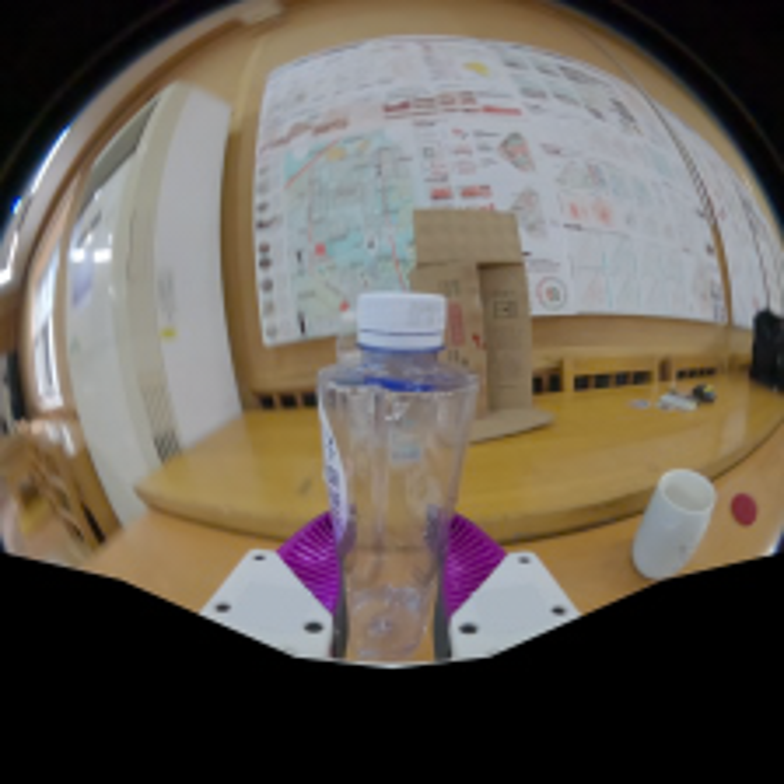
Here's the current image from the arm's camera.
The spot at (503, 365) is 97 mm above the table.
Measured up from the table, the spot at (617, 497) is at 0 mm.
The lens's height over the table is 215 mm.
